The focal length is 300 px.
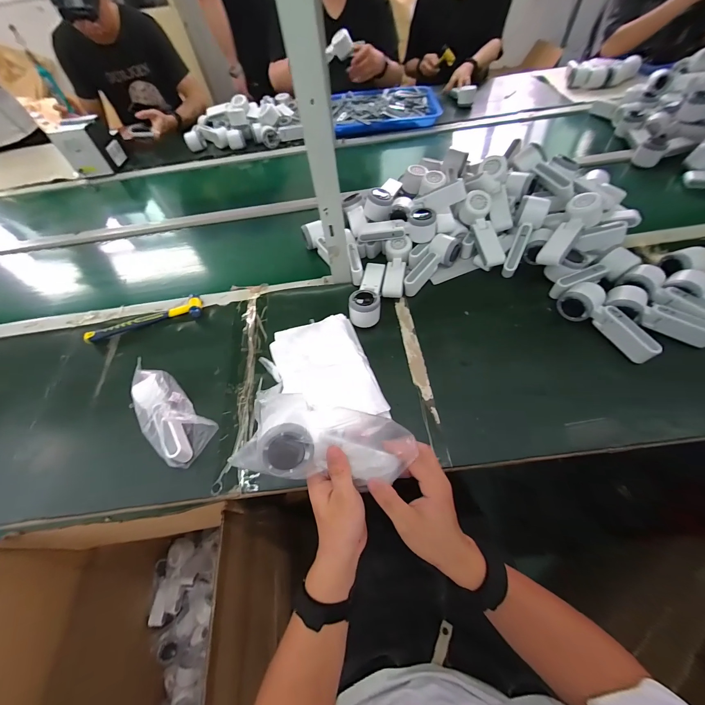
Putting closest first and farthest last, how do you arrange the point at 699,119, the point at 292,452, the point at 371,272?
the point at 292,452 → the point at 371,272 → the point at 699,119

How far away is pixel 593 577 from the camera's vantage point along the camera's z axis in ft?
3.153

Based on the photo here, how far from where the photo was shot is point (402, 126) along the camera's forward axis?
41.11 inches

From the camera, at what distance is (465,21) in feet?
3.961

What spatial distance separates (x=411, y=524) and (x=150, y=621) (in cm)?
99.2

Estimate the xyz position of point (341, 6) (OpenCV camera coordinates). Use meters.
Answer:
(-0.043, -1.376, 1.212)

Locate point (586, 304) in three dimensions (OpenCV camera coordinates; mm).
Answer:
(408, -83, 532)

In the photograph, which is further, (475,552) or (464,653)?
(464,653)

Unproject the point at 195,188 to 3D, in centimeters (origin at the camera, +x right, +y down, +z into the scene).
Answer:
(-77.7, -81.6, 151.2)

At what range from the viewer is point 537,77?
50.07 inches

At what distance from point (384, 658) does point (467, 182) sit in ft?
2.895

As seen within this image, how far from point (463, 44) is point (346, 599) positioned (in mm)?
1856

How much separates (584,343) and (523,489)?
982 millimetres

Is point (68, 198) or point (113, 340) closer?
point (113, 340)

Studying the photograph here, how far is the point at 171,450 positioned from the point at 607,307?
29.80 inches

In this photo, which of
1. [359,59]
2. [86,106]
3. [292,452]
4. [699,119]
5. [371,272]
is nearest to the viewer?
[292,452]

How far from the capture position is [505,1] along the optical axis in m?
1.151

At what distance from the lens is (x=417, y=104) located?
1098 millimetres

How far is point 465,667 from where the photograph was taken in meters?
0.437

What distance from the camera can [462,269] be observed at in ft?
2.202

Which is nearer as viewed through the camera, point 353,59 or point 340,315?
point 340,315

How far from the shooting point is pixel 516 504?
1.371 meters

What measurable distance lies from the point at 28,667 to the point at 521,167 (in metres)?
1.401
